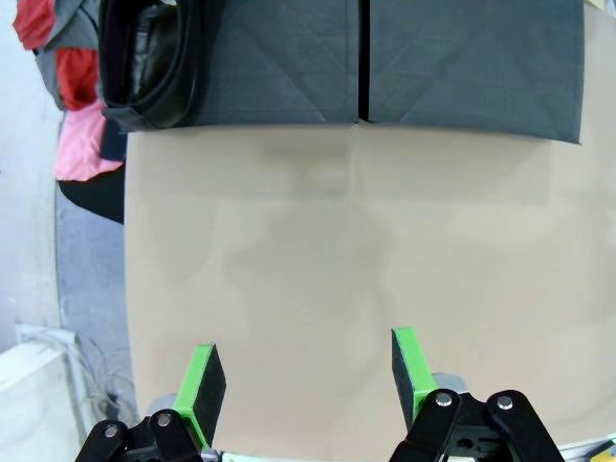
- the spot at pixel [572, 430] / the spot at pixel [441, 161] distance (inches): 16.6
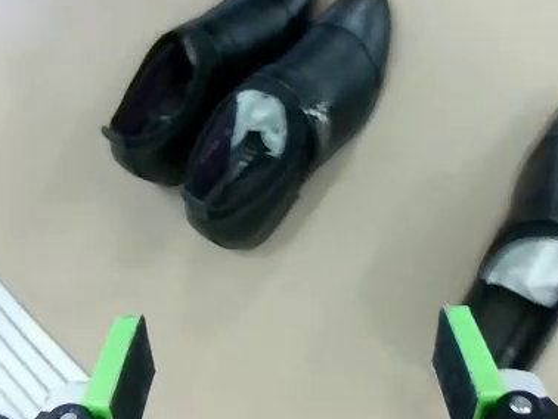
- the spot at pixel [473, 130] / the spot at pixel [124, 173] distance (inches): 13.0
